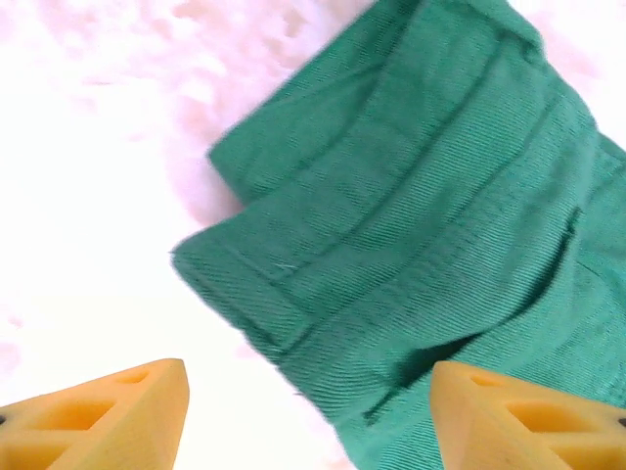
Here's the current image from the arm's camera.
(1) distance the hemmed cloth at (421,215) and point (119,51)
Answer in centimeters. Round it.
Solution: 15
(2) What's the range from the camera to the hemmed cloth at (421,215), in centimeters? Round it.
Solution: 15
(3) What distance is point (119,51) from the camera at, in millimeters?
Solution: 171
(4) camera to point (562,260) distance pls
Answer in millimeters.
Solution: 154
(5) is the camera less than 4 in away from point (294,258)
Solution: no
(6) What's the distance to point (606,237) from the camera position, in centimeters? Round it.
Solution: 21
